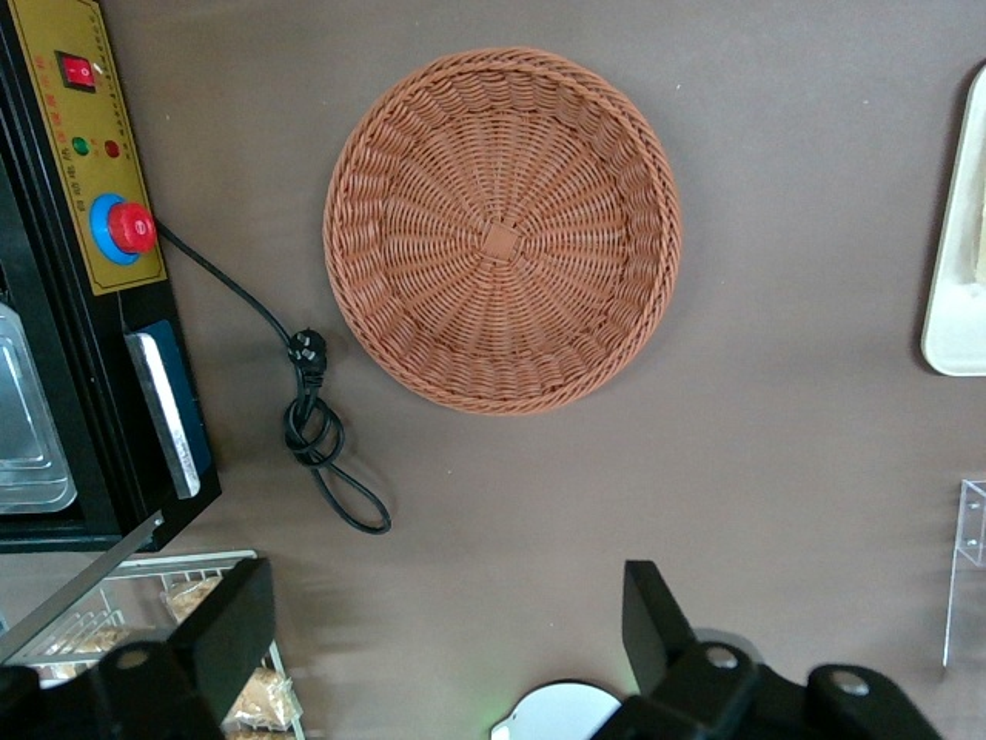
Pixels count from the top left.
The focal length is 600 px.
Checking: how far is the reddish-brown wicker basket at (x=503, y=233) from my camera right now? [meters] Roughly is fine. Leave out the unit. 0.52
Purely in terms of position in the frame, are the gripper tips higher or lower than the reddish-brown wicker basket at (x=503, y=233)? lower
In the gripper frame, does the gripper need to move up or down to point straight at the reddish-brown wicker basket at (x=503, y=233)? up
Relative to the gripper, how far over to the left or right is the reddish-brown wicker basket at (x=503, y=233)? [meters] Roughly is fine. right 0.02
